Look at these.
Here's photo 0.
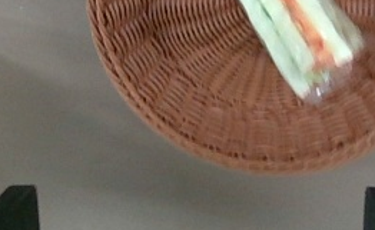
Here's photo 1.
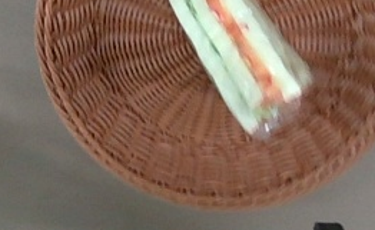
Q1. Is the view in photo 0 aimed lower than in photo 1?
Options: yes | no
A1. yes

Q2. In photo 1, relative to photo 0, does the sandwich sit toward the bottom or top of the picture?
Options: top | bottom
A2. bottom

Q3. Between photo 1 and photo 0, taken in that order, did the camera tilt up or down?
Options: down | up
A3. down

